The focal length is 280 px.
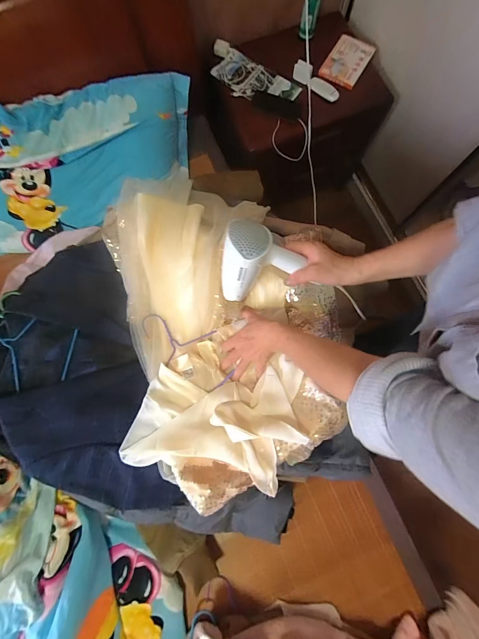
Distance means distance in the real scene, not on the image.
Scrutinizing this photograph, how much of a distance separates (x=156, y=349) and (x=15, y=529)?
42.6 cm

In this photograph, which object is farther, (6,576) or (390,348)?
(390,348)

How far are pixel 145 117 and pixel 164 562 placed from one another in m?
1.064

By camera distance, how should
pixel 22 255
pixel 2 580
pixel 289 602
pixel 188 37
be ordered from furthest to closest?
pixel 188 37
pixel 22 255
pixel 289 602
pixel 2 580

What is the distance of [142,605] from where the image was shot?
593mm

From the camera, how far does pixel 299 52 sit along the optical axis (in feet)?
3.509

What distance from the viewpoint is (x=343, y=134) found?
39.68 inches

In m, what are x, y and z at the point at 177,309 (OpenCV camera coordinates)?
(-0.125, -0.020, 0.560)

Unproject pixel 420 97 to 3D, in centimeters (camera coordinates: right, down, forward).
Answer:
(61.1, -74.9, 93.5)

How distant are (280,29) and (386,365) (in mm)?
1254

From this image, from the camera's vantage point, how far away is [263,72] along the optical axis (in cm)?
93.1

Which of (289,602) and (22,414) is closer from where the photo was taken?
(22,414)

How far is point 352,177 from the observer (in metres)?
1.277

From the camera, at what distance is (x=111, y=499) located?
0.539 m

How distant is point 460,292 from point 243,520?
25.03 inches

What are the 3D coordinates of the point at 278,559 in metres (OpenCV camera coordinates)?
(0.091, 0.556, 0.641)

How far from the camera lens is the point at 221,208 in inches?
22.60

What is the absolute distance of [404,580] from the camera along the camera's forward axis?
646 mm

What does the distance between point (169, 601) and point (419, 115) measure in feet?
5.204

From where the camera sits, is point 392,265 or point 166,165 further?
point 166,165

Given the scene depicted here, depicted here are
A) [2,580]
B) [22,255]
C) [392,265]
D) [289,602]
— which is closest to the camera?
[392,265]

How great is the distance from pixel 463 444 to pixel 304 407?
335 millimetres

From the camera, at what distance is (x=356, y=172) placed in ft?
4.124
